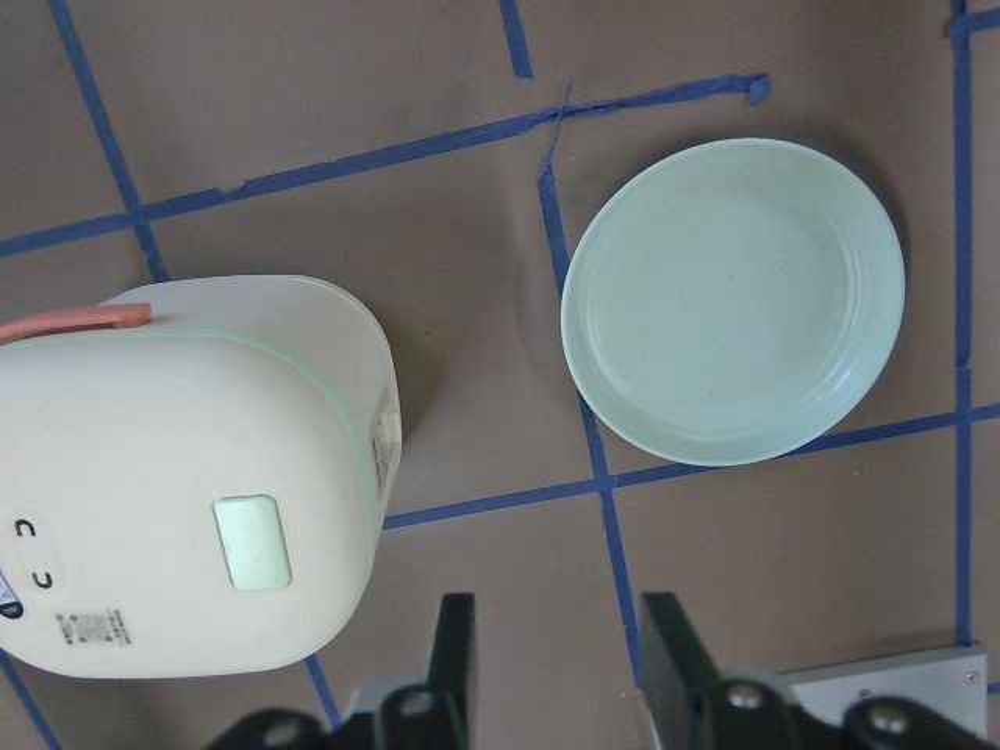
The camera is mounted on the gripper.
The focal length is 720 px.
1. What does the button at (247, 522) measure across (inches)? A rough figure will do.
1 in
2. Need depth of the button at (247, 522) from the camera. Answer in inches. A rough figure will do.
11 in
